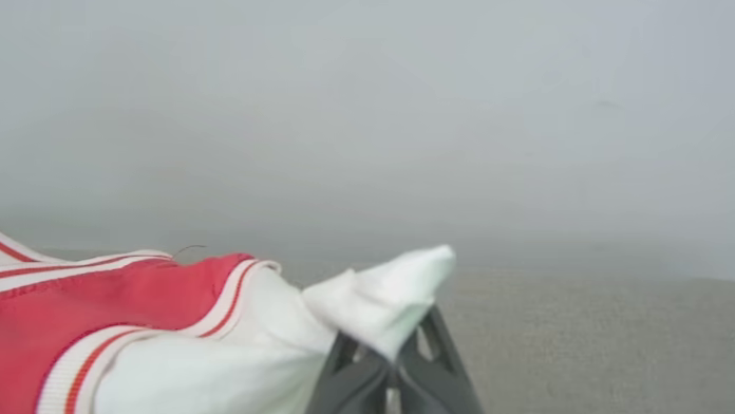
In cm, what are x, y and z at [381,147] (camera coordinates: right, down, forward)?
(1.4, -5.9, 52.7)

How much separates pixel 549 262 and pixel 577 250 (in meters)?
0.03

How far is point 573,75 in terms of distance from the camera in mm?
453

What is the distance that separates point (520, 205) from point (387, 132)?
0.16 m

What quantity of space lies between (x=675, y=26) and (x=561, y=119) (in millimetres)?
113

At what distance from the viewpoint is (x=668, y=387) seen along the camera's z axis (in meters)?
0.31

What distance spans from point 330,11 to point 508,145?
205mm

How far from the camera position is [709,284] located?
39.1 centimetres

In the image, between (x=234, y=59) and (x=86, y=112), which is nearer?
(x=234, y=59)

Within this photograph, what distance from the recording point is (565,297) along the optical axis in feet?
1.25

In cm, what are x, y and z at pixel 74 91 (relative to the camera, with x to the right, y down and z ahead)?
(-29.4, -11.5, 53.6)

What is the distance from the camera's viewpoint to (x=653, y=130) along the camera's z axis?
0.47m

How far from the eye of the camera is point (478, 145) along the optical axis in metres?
0.51

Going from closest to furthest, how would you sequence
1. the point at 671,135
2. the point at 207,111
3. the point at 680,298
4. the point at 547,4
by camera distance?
1. the point at 680,298
2. the point at 547,4
3. the point at 671,135
4. the point at 207,111

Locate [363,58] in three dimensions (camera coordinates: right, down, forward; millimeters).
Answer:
(-3, -130, 472)

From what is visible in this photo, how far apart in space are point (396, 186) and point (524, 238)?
6.20 inches

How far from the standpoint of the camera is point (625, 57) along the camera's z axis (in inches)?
17.23

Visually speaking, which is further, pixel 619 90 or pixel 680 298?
pixel 619 90

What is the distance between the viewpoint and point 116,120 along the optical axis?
55.1cm

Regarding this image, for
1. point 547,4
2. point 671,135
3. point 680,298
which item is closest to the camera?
point 680,298

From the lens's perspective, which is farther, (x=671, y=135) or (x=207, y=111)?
(x=207, y=111)

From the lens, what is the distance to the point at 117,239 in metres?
0.67

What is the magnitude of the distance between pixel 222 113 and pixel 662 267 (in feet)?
1.67
